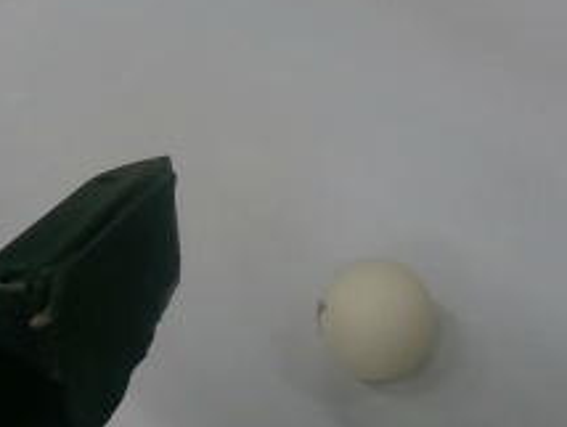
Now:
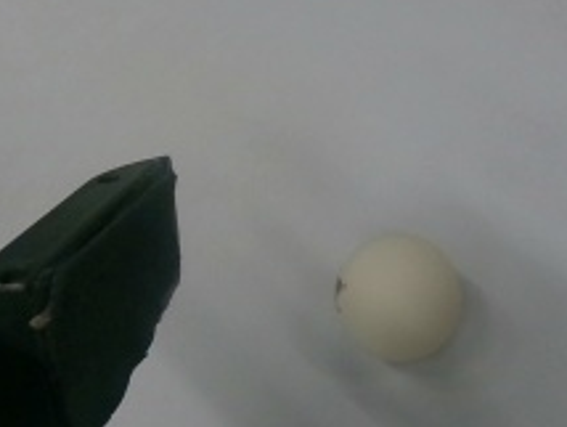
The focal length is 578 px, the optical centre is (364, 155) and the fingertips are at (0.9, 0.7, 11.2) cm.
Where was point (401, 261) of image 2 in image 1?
[381, 282]
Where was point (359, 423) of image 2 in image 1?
out of view
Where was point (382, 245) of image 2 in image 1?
[363, 268]
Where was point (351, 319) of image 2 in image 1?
[332, 339]
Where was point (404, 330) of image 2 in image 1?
[383, 346]
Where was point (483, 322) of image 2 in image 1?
[460, 344]
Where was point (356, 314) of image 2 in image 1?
[337, 333]
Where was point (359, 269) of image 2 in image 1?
[340, 290]
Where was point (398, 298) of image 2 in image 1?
[378, 317]
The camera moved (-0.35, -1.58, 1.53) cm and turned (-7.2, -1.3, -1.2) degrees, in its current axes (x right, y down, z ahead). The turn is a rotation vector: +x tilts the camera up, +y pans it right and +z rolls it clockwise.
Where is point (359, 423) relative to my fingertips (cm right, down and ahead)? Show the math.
In image 1: out of view, so can't triangulate
Depth by eye: about 18.3 cm
Right of the camera = (x - centre x) * depth / focal length = (359 - 364) * 18.3 / 578 = -0.2 cm
Down from the camera = (y - centre y) * depth / focal length = (423 - 155) * 18.3 / 578 = 8.5 cm
From the fingertips = (right, down, depth) - fingertips = (-0.2, 8.5, 18.3) - (0.9, 0.7, 11.2) = (-1.1, 7.8, 7.1) cm
Between the fingers? no
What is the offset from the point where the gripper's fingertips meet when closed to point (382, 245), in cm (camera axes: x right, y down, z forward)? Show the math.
In image 1: (363, 268)
Lens distortion: small
Without the rotation = (363, 268) rotated by (7.2, 1.3, 1.2) degrees = (374, 194)
Parallax in y = 194 - 245 = -51 px
Pixels from centre = 194 - 155 = 39 px
Depth = (focal length * move down - pixels from centre * move ahead) / parallax = (578 * (-1.58) - 39 * 1.53) / (-51) = (-913.24 - 59.67) / (-51) = -972.91 / (-51) = 19.1 cm
Right of the camera = (x - centre x) * depth / focal length = (382 - 364) * 19.1 / 578 = 0.6 cm
Down from the camera = (y - centre y) * depth / focal length = (245 - 155) * 19.1 / 578 = 3.0 cm
From the fingertips = (right, down, depth) - fingertips = (0.6, 3.0, 19.1) - (0.9, 0.7, 11.2) = (-0.3, 2.3, 7.9) cm
Between the fingers? no
